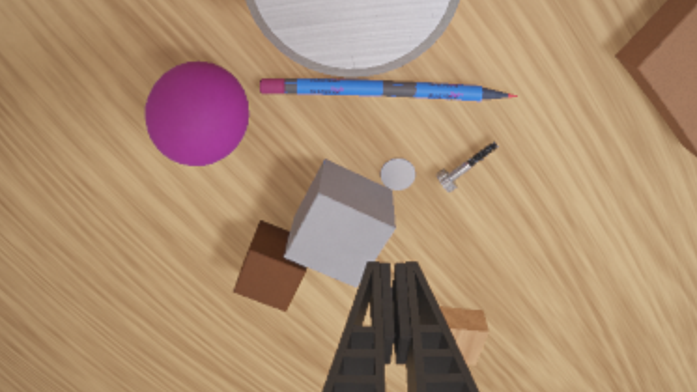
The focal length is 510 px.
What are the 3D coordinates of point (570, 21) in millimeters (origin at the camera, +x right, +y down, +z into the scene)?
(125, -99, 255)

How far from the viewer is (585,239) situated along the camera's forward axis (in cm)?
32.2

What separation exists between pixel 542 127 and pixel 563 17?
0.07 meters

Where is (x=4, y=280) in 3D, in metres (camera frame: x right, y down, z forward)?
(-0.297, 0.072, 0.361)

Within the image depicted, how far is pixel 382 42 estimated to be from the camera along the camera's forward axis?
0.16 meters

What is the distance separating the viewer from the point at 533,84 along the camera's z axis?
274 mm

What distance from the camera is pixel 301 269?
11.67 inches

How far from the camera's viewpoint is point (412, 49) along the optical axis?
0.16 meters

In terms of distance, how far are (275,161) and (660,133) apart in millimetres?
248

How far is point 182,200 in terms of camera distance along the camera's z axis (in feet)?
1.04

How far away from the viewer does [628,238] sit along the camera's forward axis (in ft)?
1.05

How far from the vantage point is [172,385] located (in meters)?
0.41
